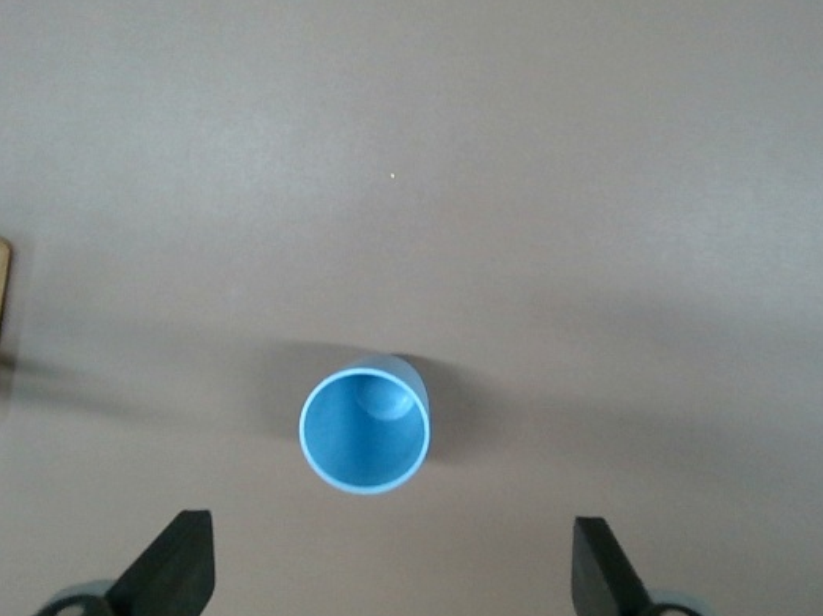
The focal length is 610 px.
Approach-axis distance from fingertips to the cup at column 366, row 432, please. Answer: Only counting the approach direction, the cup at column 366, row 432 is forward of the fingertip plane by 280 mm.
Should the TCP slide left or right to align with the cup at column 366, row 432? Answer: Relative to the gripper, the cup at column 366, row 432 is on the left.
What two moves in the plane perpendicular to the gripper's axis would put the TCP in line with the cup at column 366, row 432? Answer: To center the cup at column 366, row 432 on the tool axis, the gripper moves 38 mm to the left and 46 mm down.
